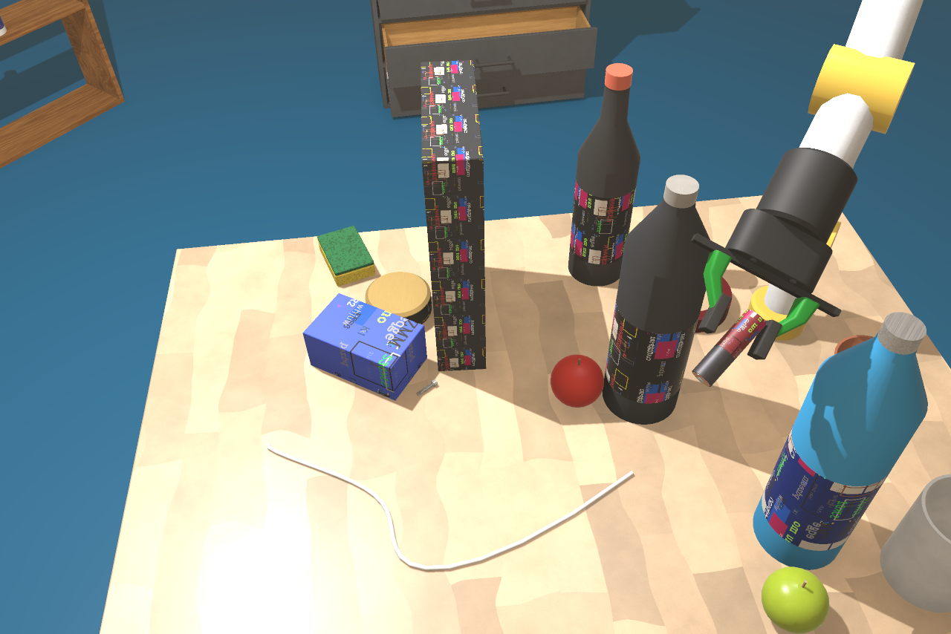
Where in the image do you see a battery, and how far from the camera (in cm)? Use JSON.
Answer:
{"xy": [729, 347], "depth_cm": 61.4}

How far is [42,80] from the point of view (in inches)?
106.09

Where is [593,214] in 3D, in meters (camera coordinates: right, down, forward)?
(0.147, -0.129, 1.016)

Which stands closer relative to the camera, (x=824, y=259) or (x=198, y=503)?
(x=824, y=259)

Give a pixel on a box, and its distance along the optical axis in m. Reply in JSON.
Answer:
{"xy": [366, 345], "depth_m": 0.952}

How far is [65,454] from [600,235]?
1.236m

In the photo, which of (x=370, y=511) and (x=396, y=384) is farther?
(x=396, y=384)

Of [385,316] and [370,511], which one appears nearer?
[370,511]

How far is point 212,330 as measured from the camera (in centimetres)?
105.7

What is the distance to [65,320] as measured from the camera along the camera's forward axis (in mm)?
1922

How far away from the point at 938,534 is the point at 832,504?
94mm

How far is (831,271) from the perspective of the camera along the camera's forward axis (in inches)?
43.86

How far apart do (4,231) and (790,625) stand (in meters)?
2.149

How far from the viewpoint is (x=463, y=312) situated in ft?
3.047

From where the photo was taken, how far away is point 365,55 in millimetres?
2774

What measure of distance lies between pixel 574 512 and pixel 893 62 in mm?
514

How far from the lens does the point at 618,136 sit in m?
0.950

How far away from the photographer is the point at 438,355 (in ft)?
3.217

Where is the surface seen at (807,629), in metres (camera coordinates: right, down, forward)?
(0.304, 0.287, 0.743)
